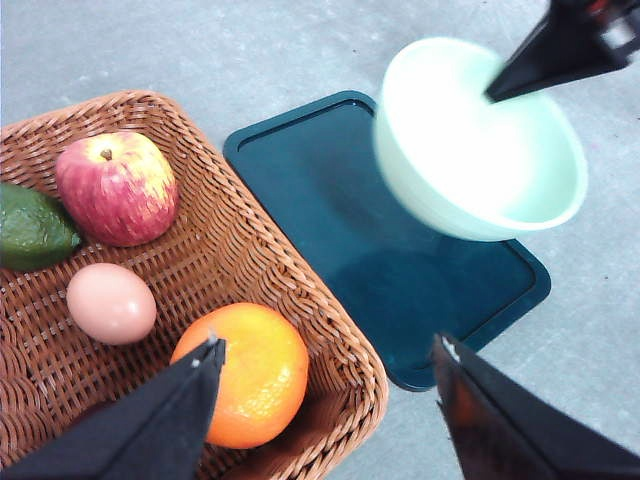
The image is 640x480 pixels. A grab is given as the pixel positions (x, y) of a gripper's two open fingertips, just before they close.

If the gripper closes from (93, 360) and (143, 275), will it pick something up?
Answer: Yes

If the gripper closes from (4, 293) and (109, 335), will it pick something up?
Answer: No

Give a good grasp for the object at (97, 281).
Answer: [[65, 343], [167, 289]]

